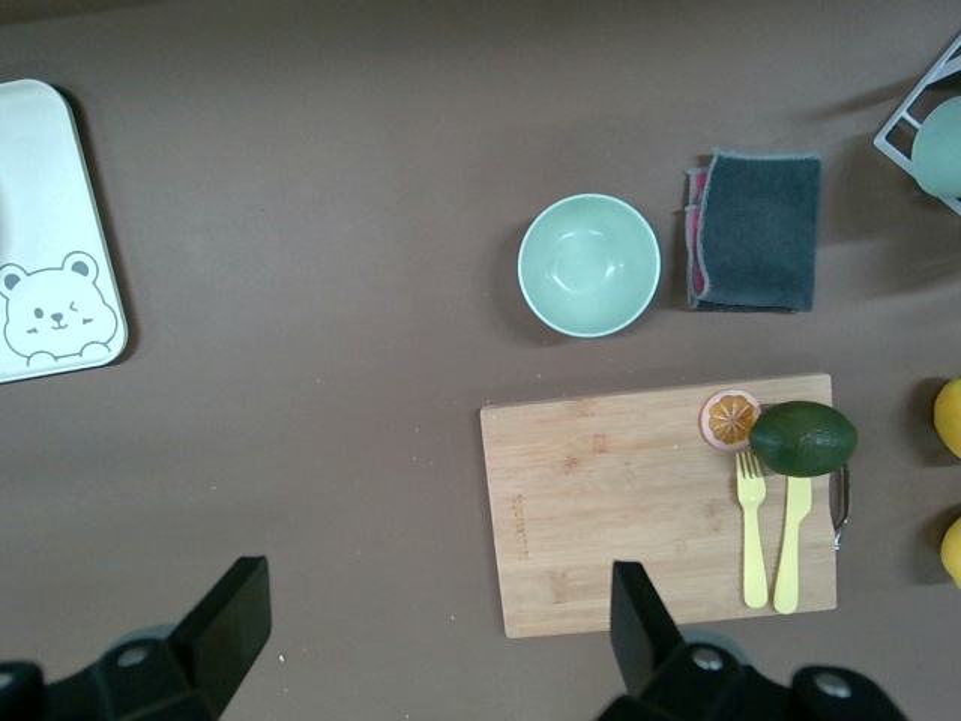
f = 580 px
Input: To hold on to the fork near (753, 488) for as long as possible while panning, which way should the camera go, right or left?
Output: right
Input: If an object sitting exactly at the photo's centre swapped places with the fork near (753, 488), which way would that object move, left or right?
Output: right
